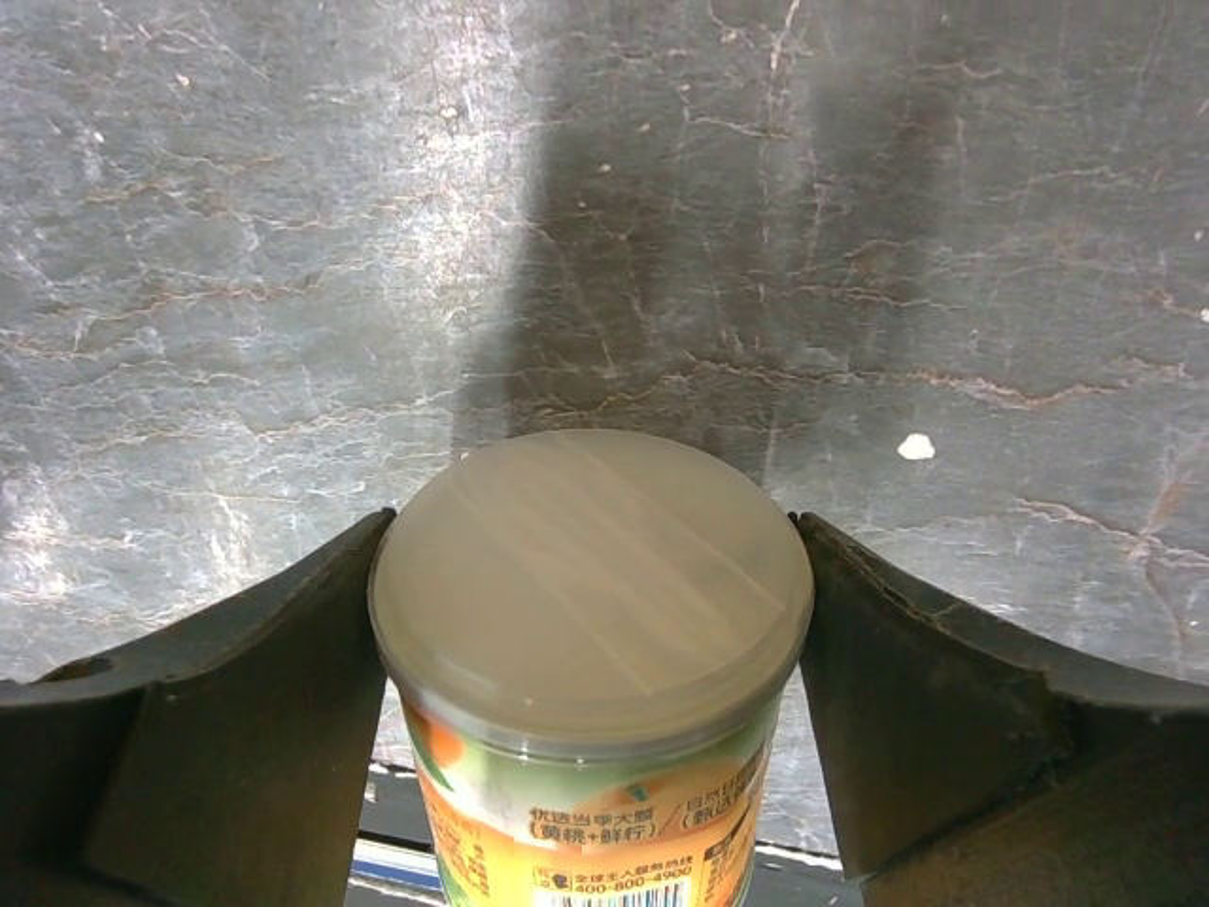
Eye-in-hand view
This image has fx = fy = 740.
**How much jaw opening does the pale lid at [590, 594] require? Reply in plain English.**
Something like 7 centimeters.

